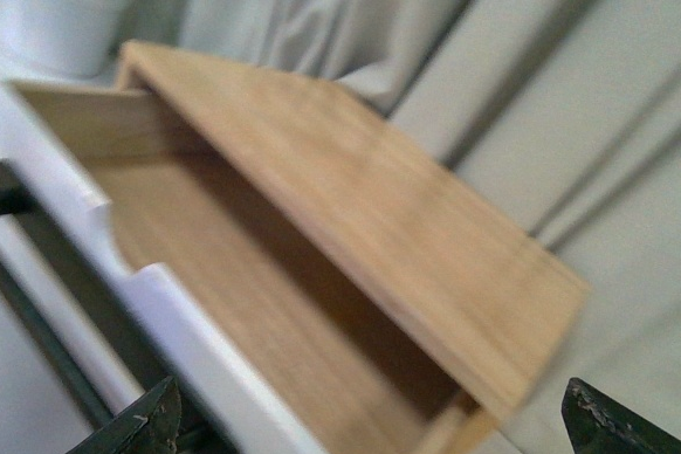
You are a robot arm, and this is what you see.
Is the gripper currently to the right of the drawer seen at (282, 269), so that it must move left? Yes
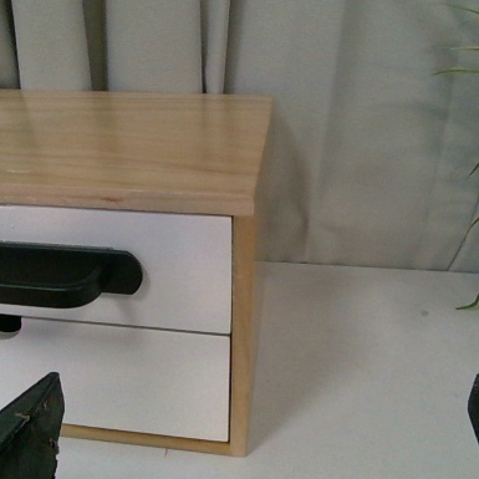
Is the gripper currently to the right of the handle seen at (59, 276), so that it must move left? Yes
